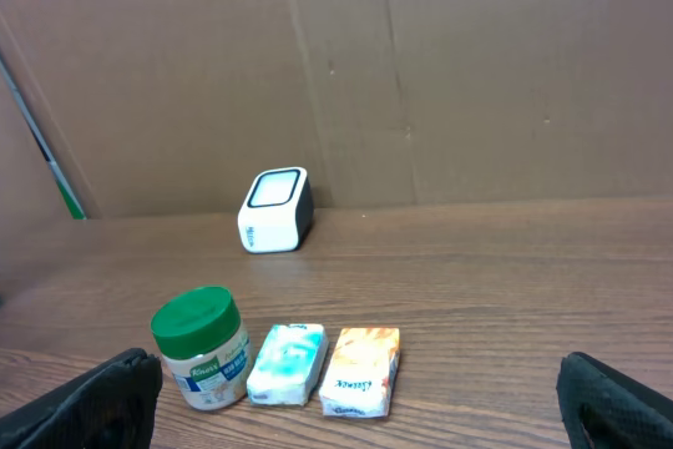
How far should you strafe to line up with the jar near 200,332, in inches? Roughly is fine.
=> Left 5 in.
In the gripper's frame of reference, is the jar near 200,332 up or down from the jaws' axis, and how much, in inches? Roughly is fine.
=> Down 5 in.
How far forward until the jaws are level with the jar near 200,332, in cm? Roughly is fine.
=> 17 cm.
